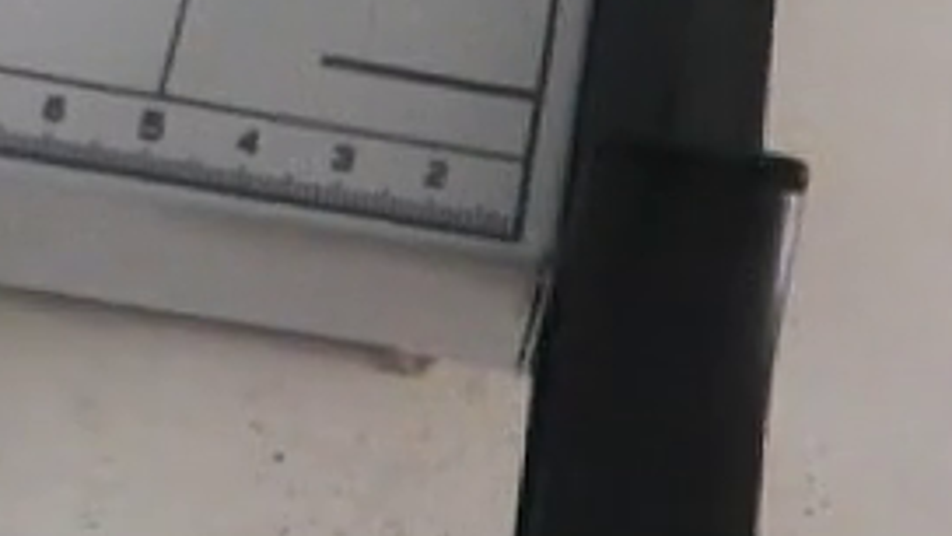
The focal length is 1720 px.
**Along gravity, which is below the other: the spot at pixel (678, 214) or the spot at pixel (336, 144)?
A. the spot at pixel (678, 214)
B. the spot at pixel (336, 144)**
B.

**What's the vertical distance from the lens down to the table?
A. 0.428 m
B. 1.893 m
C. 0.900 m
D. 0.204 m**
D.

